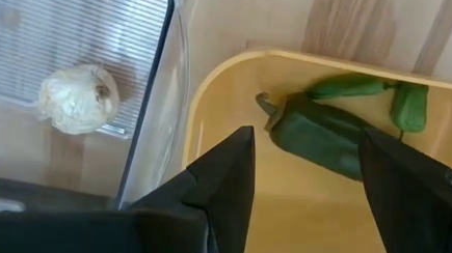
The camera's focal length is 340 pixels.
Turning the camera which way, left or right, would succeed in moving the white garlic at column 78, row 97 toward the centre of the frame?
Left.
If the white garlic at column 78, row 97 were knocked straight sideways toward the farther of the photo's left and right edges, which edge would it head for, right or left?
Right.
